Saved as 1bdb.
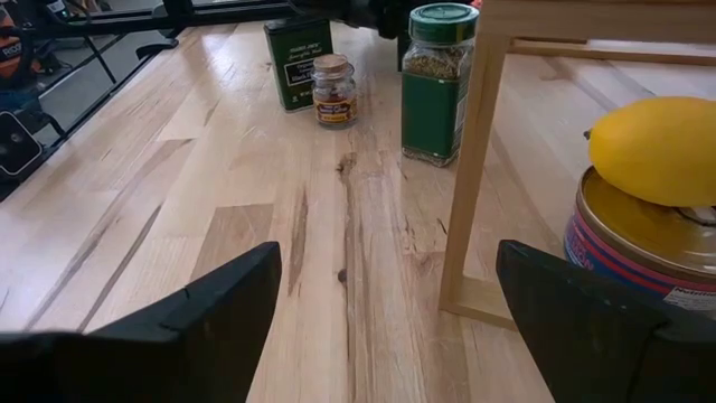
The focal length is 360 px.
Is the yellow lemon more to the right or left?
right
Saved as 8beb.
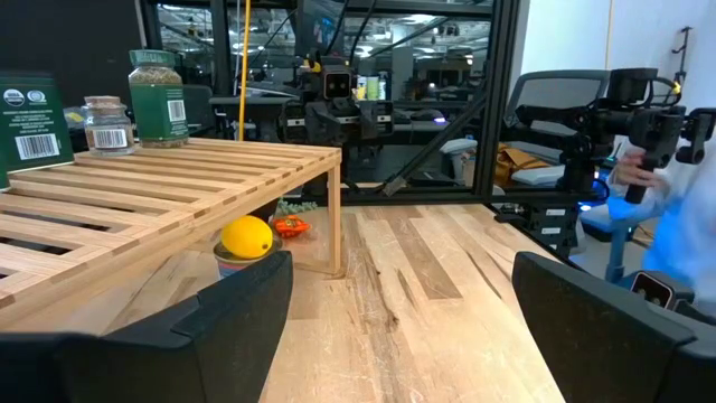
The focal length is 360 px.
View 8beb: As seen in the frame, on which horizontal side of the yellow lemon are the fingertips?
right
